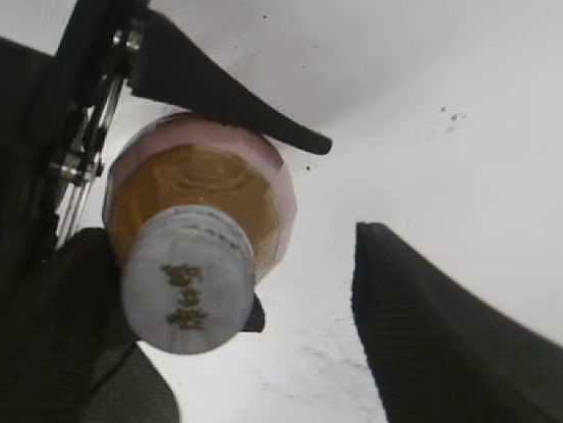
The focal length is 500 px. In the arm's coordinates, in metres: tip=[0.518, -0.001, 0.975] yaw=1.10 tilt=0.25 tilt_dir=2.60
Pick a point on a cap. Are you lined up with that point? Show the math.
Cap: pixel (187, 283)
Going straight down, the gripper lands at: (234, 264)
Offset right in the picture ≈ -0.010 m
Offset up in the picture ≈ 0.007 m, after correcting for the viewing angle (in raw pixels, the point is below the landing spot)
Picture right, in the arm's axes = (cos(yaw), sin(yaw)) = (cos(1.10), sin(1.10)) = (0.454, 0.891)
Picture up, in the arm's axes = (-sin(yaw), cos(yaw)) = (-0.891, 0.454)
Move = offset right × picture right + offset up × picture up = -0.010 × (0.454, 0.891) + 0.007 × (-0.891, 0.454) = (-0.011, -0.006) m
Goal = tip + move = (0.518, -0.001) + (-0.011, -0.006) = (0.507, -0.007) m
Distance to move = √((-0.011)² + (-0.006)²) = 0.013 m
Lined up (within 0.02 m)? 0.013 < 0.02, so yes
